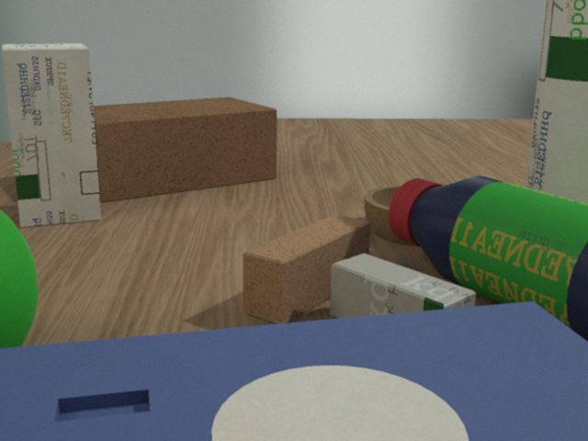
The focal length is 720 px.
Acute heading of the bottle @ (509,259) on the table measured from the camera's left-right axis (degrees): 57
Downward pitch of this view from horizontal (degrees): 17
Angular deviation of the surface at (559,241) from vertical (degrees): 39
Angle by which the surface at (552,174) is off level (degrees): 90
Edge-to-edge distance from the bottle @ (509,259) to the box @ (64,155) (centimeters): 16.0
